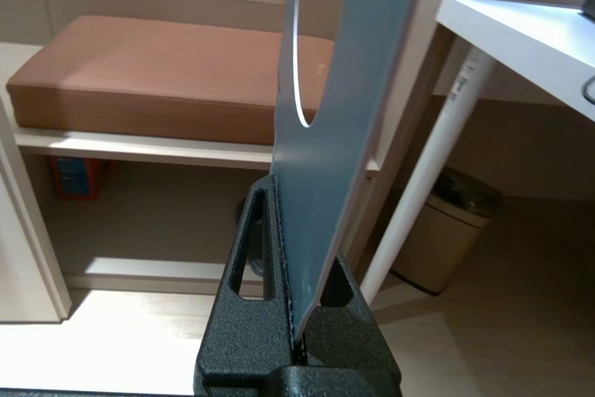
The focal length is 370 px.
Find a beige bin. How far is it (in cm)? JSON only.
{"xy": [447, 227], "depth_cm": 90.8}
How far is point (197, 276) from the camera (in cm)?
94.8
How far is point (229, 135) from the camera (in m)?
0.72
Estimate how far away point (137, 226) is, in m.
1.05
